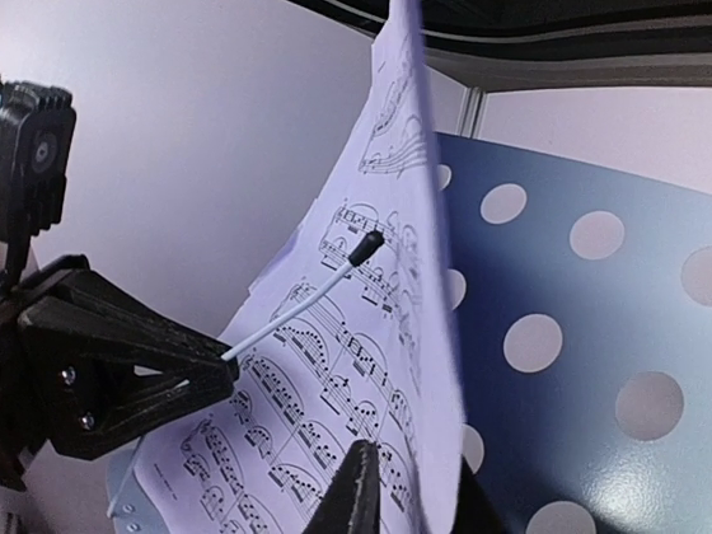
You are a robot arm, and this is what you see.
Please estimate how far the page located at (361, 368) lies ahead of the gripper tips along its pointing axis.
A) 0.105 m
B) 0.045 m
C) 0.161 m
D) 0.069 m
D
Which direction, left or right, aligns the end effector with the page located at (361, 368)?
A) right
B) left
B
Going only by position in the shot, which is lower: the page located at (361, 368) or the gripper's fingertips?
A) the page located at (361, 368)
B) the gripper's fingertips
B
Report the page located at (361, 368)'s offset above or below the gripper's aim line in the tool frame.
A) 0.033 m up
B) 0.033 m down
B
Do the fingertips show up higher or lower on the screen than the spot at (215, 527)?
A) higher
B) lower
A
